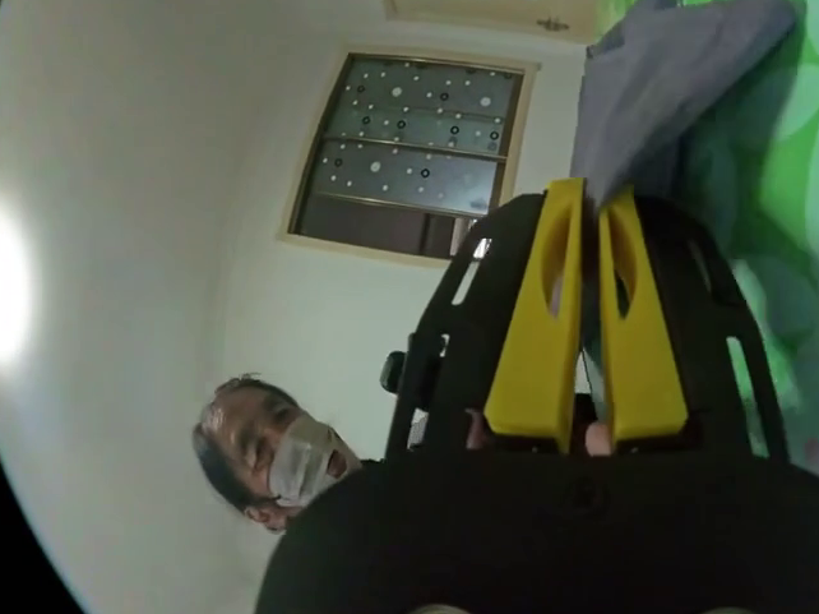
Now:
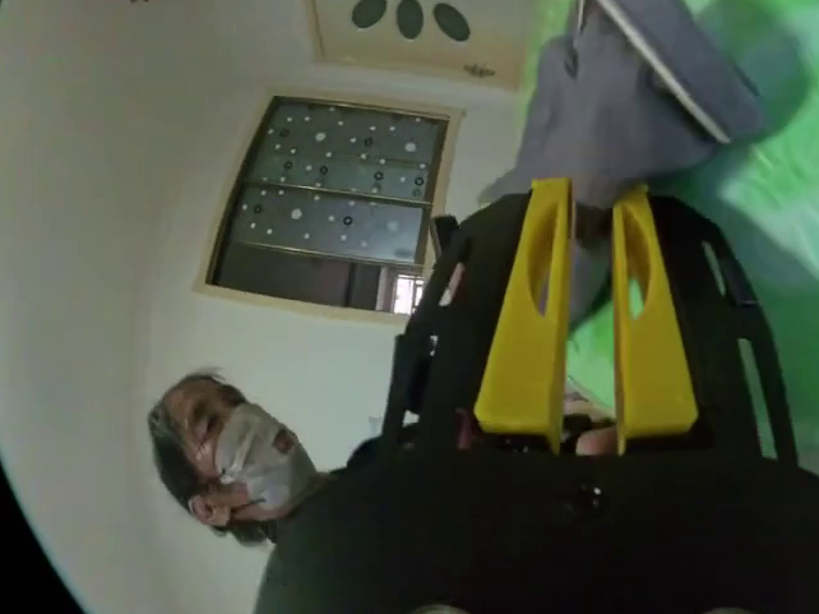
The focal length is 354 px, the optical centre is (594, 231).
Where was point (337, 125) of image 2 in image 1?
[413, 80]
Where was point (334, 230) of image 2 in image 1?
[412, 182]
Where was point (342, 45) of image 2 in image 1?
[414, 2]
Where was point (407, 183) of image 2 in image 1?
[483, 137]
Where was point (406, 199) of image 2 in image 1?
[481, 153]
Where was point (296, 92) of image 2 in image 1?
[371, 49]
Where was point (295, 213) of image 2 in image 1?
[374, 166]
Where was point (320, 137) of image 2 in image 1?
[397, 92]
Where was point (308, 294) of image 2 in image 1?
[386, 242]
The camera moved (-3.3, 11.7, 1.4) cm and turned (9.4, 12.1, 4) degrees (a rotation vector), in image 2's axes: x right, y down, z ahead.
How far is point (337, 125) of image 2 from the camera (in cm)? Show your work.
Match in image 1: (413, 80)
Lens distortion: too large to triangulate
Depth by eye ≈ 205.0 cm
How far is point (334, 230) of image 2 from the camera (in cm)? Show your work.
Match in image 1: (412, 182)
Lens distortion: too large to triangulate
Depth by eye ≈ 186.9 cm
